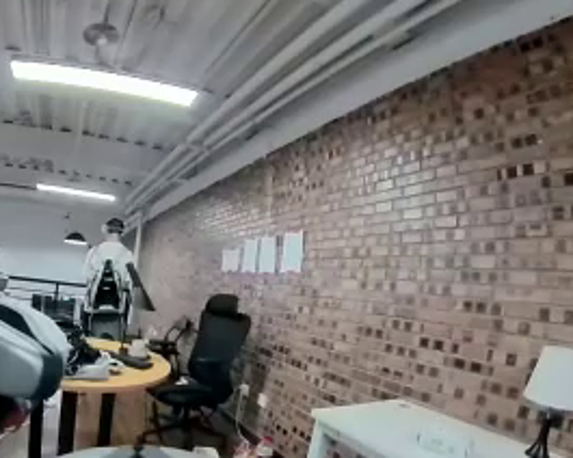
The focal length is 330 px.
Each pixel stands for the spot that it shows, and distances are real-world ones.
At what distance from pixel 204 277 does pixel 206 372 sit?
131.3 centimetres

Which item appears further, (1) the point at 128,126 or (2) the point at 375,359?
(1) the point at 128,126

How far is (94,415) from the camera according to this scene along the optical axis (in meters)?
1.706

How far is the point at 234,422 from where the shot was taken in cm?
212.9

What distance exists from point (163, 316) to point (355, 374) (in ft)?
9.307

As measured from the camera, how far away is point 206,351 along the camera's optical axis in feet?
6.522

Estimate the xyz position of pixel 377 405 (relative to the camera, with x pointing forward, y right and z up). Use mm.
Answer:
(1226, 391, -648)

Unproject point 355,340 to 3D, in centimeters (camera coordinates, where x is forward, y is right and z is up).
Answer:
(161.1, 35.3, -51.7)

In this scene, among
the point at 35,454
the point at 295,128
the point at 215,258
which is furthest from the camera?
the point at 215,258

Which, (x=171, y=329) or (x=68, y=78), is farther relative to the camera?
(x=171, y=329)

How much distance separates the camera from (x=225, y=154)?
309.3cm

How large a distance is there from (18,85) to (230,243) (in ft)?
6.908

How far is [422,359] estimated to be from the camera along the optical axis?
1336mm

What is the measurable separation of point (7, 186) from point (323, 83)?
399.8 centimetres

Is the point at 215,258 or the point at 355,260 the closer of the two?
the point at 355,260

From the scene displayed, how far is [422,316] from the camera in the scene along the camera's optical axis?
139.6 centimetres

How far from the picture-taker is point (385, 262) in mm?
1602

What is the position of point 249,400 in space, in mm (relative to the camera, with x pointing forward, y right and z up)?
(2079, -183, -1161)

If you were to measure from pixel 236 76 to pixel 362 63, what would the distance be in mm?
950

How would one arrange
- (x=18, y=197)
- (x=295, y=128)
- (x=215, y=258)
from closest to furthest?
1. (x=295, y=128)
2. (x=215, y=258)
3. (x=18, y=197)

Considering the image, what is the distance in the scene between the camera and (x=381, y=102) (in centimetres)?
179.7

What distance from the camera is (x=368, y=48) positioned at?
1603 mm

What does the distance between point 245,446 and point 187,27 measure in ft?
8.748
